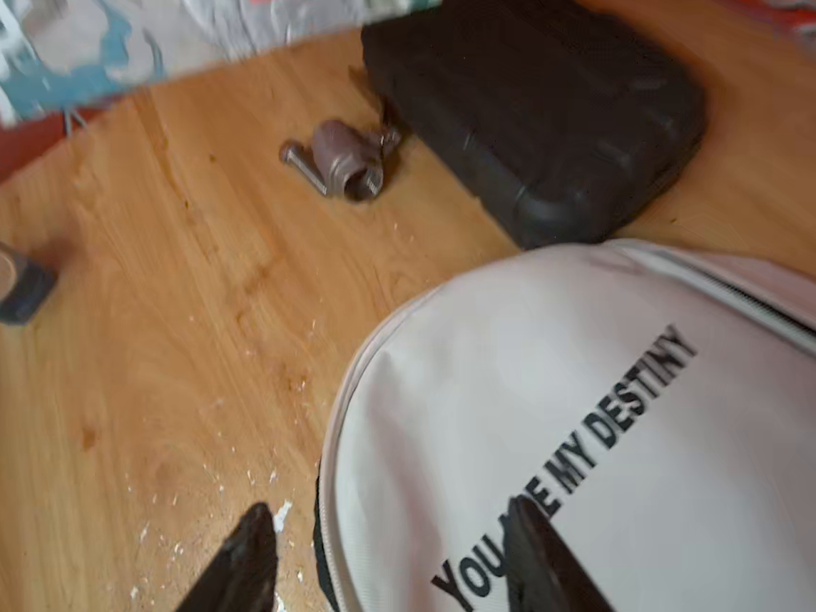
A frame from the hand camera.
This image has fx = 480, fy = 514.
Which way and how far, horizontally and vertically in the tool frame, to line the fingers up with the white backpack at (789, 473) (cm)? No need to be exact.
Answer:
right: 18, then down: 10
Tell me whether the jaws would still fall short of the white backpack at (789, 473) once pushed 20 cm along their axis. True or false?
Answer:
false
